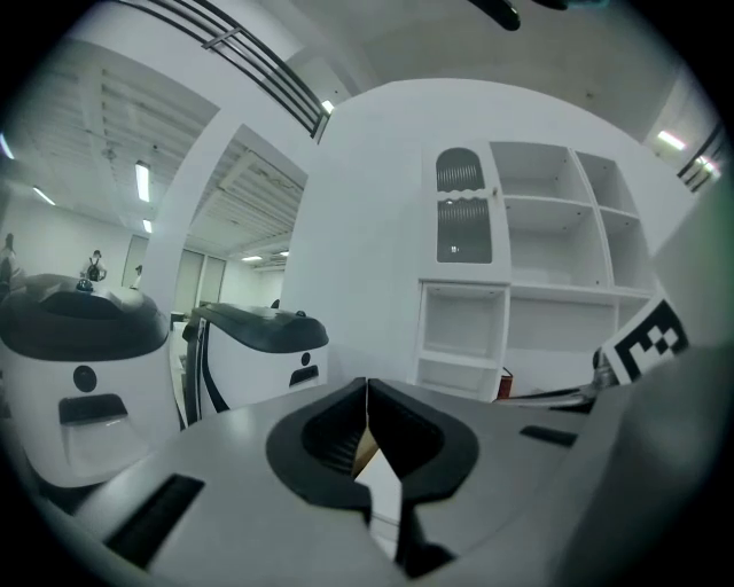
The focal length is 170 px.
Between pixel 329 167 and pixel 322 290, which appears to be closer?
pixel 322 290

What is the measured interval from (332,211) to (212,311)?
1034 millimetres

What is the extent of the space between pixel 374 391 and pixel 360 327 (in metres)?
0.89

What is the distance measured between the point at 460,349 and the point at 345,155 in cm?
170.6

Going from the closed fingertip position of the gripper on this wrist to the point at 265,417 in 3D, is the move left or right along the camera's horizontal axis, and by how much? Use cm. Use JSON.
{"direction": "left", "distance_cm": 5.0}

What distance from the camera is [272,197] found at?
7.315 feet

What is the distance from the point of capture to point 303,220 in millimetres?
1410

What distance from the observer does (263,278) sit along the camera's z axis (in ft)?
19.21

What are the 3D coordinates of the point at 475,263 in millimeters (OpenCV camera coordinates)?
(352, -97, 506)

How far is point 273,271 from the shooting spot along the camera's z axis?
5.50 meters

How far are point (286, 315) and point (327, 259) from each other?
626 millimetres

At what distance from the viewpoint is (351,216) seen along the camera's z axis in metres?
1.13

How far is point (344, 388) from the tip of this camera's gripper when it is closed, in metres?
0.03

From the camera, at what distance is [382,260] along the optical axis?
37.96 inches

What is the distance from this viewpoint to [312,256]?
1262 mm

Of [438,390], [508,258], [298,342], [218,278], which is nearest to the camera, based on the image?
[508,258]

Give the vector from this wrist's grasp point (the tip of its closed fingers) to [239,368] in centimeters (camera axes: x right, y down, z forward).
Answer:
(-42.1, 19.2, 35.0)

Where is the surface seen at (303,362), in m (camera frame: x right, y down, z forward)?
(-0.252, 0.278, 0.637)

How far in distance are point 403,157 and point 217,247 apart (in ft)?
19.28

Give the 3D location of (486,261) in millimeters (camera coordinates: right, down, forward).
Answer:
(385, -100, 488)

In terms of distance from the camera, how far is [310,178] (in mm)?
1507

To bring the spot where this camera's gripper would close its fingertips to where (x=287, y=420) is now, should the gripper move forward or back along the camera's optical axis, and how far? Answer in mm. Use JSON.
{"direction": "back", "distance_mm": 52}

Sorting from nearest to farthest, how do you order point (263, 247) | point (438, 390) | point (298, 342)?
point (298, 342)
point (438, 390)
point (263, 247)

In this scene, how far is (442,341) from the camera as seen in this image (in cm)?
74.0

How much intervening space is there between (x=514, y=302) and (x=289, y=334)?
0.94 metres

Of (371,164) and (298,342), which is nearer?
(298,342)

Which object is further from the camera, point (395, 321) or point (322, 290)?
point (322, 290)
